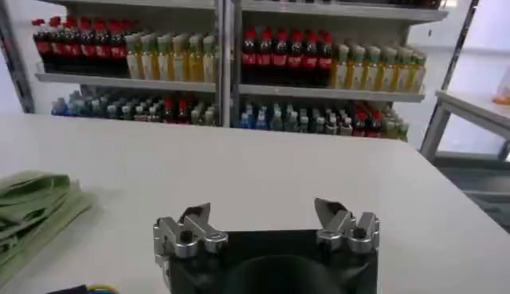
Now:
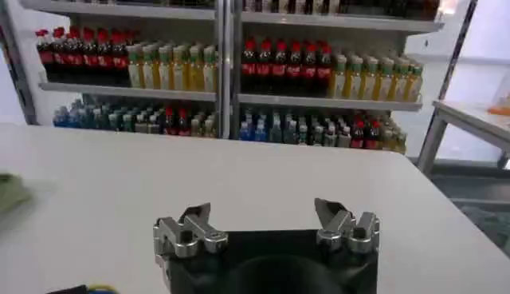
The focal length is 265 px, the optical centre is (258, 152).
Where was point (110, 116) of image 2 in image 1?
[109, 107]
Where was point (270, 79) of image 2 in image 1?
[271, 69]
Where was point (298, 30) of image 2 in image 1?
[299, 20]
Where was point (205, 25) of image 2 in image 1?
[205, 14]
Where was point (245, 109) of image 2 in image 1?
[245, 101]
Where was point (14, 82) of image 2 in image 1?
[11, 73]
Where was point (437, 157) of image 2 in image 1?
[439, 149]
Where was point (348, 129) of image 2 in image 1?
[349, 120]
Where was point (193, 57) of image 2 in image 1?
[192, 47]
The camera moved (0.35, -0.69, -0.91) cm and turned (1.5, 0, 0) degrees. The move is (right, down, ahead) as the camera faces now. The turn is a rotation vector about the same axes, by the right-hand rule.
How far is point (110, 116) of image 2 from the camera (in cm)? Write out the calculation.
Same point in image 1: (109, 107)
Lens distortion: small
Without the rotation = (109, 107) rotated by (-1.5, 0, 0) degrees = (110, 114)
Shift in y = 114 - 116 = -2 px, too small to triangulate
Estimated depth: about 135.7 cm
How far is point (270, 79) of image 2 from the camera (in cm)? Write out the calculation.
Same point in image 1: (271, 69)
Lens distortion: small
Without the rotation = (271, 69) rotated by (-1.5, 0, 0) degrees = (271, 77)
Shift in y = 77 - 79 = -2 px, too small to triangulate
Estimated depth: about 127.5 cm
